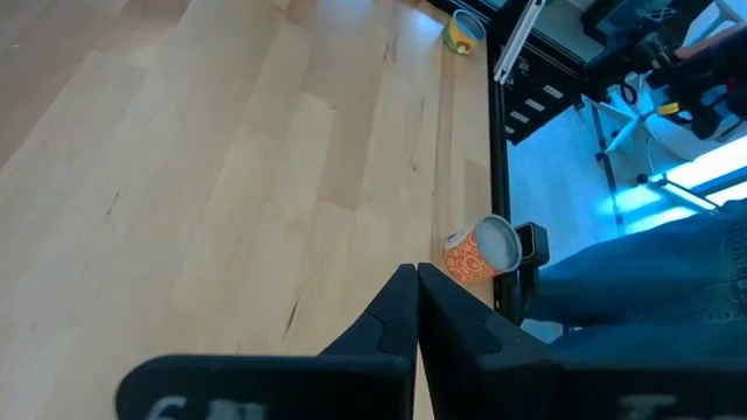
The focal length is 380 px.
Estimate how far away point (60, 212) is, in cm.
28.6
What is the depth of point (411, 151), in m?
0.48
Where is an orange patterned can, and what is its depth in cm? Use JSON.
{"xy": [483, 246], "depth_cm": 39.8}
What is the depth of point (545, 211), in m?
1.99
